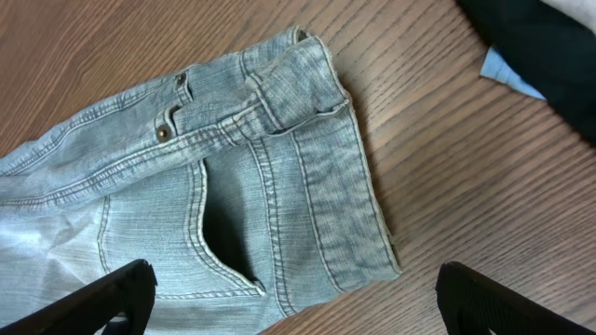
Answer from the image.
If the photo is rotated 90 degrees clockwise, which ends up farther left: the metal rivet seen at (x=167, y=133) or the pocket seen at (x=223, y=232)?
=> the pocket
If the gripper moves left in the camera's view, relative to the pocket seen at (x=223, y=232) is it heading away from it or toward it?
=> toward it
